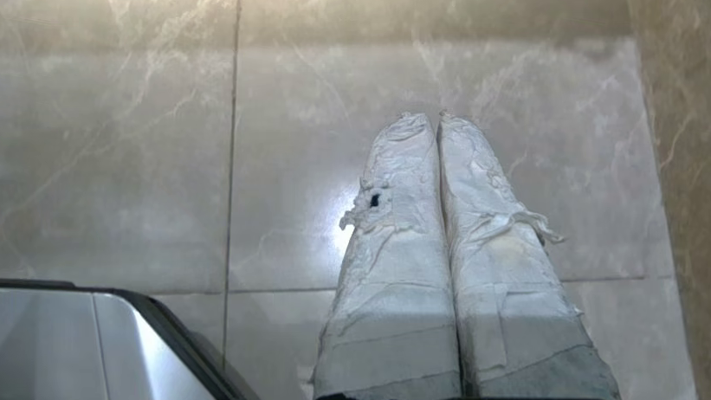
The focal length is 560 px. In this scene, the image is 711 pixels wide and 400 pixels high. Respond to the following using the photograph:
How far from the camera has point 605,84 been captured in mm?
751

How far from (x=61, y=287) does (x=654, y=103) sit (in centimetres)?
71.5

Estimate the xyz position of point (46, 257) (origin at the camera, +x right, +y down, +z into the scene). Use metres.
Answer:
(-0.380, 0.070, 0.714)

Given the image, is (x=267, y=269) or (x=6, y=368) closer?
(x=6, y=368)

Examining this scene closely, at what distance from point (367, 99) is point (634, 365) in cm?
47.2

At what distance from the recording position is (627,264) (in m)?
0.696

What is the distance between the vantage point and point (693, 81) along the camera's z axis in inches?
24.89

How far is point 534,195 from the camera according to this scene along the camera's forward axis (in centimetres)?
71.8

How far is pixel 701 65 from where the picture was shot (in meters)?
0.615

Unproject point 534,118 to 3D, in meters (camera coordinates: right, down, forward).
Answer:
(0.243, -0.111, 0.739)

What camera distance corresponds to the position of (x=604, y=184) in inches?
28.30

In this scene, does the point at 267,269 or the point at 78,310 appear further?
the point at 267,269

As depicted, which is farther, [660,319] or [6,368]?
[660,319]

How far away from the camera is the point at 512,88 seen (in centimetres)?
74.8

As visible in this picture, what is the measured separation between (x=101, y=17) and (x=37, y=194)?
255 millimetres

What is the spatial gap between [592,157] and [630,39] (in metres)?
0.192

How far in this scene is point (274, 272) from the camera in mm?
701

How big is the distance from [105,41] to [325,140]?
33.5 centimetres

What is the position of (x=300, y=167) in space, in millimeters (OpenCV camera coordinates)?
(-70, -42, 727)

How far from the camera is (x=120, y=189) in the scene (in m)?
0.729

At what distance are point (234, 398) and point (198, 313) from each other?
0.238 m
